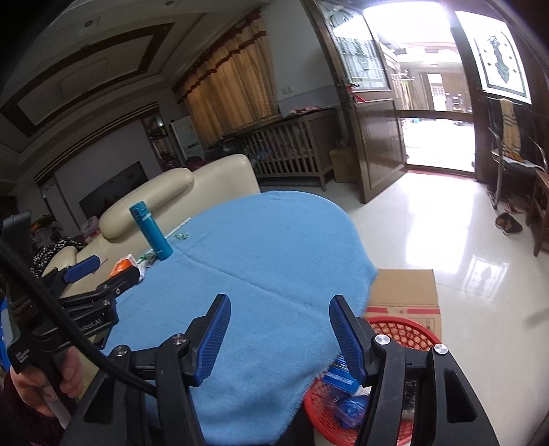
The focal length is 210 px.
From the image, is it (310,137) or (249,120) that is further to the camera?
(249,120)

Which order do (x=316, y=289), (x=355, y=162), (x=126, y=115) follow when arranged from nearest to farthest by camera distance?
(x=316, y=289) < (x=355, y=162) < (x=126, y=115)

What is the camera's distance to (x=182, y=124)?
3443 mm

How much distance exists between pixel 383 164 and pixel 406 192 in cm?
33.3

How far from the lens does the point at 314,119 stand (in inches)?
70.30

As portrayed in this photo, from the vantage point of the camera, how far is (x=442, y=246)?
1.006 metres

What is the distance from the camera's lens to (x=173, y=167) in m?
3.805

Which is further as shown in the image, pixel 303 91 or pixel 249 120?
pixel 249 120

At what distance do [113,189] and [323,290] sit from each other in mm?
4293

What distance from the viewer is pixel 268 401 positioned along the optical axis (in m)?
0.220

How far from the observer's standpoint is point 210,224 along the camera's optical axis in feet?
2.483

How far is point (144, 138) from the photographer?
10.582ft

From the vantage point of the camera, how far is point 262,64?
2.042 metres

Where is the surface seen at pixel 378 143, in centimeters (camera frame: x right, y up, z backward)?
(86.8, 86.0, -152.6)

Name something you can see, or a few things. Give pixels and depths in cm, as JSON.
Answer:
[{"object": "red basket", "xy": [401, 331], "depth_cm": 29.6}]

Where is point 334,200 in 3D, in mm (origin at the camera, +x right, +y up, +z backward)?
(518, 391, -1867)

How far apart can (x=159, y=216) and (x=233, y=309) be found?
0.667 metres

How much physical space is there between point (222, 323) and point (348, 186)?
2144mm
